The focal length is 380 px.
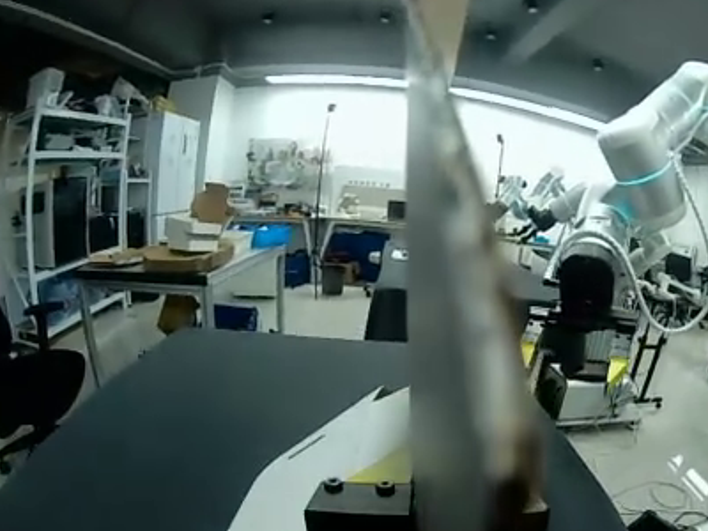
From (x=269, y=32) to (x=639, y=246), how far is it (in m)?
4.607

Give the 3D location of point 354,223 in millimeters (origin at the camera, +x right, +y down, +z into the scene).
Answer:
(4, -479, 4286)

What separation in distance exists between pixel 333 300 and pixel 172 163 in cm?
232.2

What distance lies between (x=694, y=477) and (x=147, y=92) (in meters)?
5.925

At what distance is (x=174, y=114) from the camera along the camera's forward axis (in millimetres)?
3438

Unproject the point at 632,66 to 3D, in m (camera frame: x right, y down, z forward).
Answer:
(3.170, -2.641, 3.125)

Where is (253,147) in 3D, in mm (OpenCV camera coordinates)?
(-1390, -1601, 4764)

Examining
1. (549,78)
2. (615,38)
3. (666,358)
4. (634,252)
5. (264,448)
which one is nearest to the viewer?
(264,448)

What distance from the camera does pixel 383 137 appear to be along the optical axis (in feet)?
15.359

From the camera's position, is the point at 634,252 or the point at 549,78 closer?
the point at 634,252

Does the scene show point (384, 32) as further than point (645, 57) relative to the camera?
Yes

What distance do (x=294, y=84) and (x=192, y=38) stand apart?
1.625 metres

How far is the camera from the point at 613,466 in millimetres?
1197

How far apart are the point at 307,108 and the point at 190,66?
174.7 centimetres

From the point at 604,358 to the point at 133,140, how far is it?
4431 millimetres

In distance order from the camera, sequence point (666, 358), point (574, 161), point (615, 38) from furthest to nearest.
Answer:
1. point (574, 161)
2. point (615, 38)
3. point (666, 358)

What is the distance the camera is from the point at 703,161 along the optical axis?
132.90 inches

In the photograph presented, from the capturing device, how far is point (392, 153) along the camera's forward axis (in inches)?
184.76

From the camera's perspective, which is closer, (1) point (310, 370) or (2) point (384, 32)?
(1) point (310, 370)

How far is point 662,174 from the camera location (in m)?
0.397

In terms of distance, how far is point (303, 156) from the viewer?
4752mm

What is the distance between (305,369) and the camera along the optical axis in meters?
0.597

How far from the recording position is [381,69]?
13.300 ft
